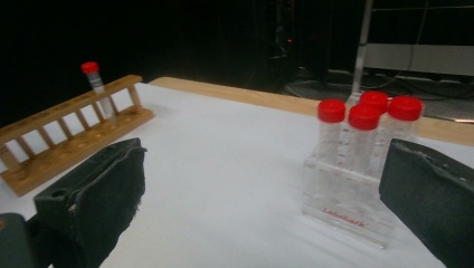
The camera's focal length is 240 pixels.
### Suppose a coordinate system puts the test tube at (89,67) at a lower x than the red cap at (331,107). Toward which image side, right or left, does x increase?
right

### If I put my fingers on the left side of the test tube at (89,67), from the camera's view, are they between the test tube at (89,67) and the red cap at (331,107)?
no

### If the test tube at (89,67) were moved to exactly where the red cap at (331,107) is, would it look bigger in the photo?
yes

